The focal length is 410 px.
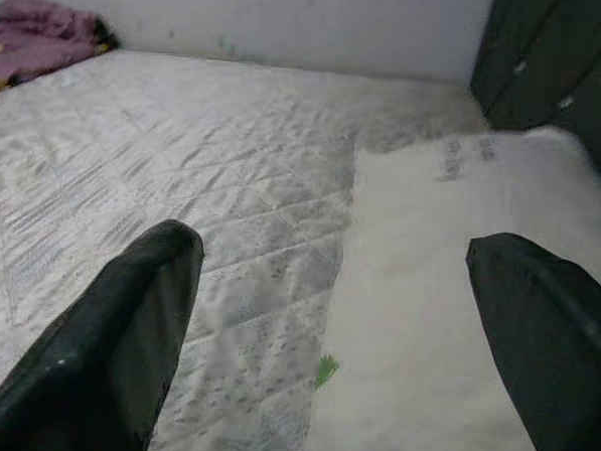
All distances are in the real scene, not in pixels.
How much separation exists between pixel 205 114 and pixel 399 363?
33.96 inches

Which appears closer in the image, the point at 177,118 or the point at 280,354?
the point at 280,354

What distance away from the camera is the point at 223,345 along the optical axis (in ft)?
1.52

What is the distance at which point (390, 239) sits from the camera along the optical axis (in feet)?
1.44

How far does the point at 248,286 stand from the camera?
0.54 meters

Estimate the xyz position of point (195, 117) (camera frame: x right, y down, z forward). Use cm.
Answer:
(-25.6, -26.4, 100.8)

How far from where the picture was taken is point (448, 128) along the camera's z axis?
3.336 ft

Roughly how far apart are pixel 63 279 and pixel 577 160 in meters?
0.69

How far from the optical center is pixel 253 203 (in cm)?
70.5

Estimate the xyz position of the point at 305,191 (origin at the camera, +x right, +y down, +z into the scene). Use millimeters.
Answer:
(9, -61, 746)

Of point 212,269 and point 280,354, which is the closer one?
point 280,354

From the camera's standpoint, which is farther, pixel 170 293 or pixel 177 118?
pixel 177 118

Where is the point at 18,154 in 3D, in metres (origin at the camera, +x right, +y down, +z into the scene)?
(-0.559, -0.141, 0.820)

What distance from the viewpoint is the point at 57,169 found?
77.4 centimetres

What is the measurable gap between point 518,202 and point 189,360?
1.248 feet

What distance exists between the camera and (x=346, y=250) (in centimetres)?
49.4

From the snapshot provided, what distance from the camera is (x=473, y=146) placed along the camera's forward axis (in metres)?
0.55

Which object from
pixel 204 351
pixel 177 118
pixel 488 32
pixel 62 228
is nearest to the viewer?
pixel 204 351

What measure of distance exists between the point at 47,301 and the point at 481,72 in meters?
1.18

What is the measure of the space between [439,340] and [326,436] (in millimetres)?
115

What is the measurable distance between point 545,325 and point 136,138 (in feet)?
3.08

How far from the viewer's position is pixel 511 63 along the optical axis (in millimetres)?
921

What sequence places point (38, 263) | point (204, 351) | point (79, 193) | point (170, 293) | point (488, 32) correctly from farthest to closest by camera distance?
point (488, 32)
point (79, 193)
point (38, 263)
point (204, 351)
point (170, 293)
